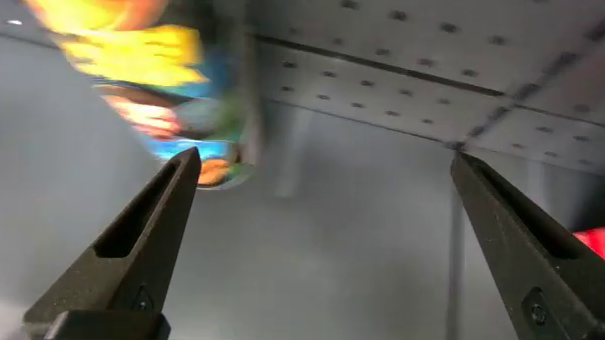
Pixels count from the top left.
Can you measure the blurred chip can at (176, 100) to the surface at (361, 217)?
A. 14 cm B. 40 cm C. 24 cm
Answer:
A
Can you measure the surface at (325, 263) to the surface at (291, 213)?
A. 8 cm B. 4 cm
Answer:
B
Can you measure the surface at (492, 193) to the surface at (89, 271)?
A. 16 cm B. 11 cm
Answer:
B
